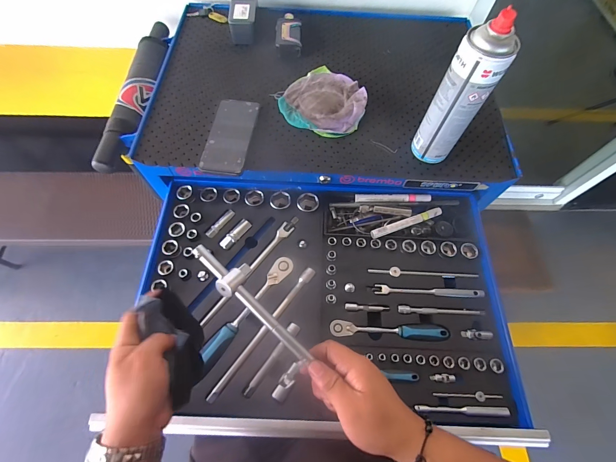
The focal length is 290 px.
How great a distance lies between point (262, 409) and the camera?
1.353ft

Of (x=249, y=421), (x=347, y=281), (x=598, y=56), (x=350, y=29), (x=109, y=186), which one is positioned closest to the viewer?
(x=249, y=421)

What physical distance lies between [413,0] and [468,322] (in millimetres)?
792

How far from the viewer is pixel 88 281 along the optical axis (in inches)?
54.47

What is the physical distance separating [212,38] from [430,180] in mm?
551

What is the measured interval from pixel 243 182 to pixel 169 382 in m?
0.356

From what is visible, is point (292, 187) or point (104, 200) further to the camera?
point (104, 200)

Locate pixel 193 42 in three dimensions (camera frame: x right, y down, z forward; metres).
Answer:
(-0.246, -0.405, 0.624)

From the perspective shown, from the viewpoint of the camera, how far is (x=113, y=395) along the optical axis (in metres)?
0.283

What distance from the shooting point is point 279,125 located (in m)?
0.535

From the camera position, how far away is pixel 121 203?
1.220 metres

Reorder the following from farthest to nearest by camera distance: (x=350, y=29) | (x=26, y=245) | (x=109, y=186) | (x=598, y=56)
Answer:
(x=598, y=56), (x=26, y=245), (x=109, y=186), (x=350, y=29)

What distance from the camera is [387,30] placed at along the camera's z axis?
0.664 m

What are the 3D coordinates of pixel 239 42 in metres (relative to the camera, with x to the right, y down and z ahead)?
(-0.146, -0.400, 0.619)

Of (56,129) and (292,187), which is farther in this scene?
(56,129)

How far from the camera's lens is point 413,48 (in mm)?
640

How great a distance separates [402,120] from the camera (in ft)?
1.810

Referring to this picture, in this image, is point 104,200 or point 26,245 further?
point 26,245

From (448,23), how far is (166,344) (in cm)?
85.2

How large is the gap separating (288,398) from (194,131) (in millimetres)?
468

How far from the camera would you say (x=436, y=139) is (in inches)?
18.17

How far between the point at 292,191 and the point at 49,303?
150.7 centimetres

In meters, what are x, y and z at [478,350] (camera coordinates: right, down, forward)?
(0.266, 0.187, 0.453)
